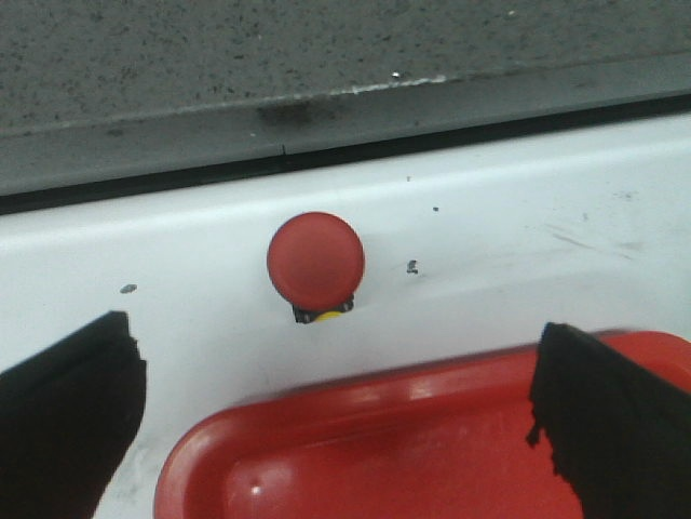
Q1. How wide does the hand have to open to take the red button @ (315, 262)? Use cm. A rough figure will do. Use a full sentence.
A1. The red button @ (315, 262) has a width of 4 centimetres.

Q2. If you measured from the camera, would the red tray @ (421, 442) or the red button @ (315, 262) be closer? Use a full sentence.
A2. Checking the red tray @ (421, 442) against the red button @ (315, 262), the one with less depth is the red button.

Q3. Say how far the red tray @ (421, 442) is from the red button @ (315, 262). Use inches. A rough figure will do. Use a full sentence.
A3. In the real scene, the red tray @ (421, 442) and the red button @ (315, 262) are separated by 5 inches, point to point.

